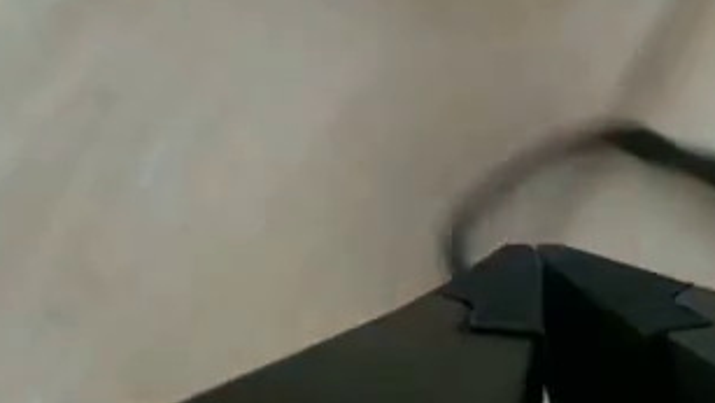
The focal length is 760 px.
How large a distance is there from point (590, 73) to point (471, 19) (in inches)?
1.12

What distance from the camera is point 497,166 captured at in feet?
0.513

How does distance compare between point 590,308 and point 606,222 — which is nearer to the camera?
point 590,308

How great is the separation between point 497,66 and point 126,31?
0.253 ft

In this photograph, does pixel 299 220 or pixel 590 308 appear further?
pixel 299 220

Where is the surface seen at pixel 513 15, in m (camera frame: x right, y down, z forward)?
(0.034, -0.041, 0.159)

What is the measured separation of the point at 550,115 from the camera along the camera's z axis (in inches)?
6.19

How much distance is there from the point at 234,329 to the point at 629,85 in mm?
97

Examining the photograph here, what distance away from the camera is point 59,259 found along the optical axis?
0.155 m

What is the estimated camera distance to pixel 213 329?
6.04 inches

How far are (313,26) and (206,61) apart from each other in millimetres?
23

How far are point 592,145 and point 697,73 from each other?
30mm

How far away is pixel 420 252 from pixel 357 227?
1.4 centimetres

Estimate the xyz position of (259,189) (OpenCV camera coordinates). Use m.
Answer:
(-0.019, -0.003, 0.156)

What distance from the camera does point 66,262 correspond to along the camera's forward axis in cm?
15.5

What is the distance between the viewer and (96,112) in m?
0.158

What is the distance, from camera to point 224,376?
152 millimetres

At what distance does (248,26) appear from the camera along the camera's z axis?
0.160 meters

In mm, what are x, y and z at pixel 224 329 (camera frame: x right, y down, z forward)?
(-25, 25, 153)

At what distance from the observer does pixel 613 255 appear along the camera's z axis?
0.506 ft

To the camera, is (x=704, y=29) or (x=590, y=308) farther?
(x=704, y=29)
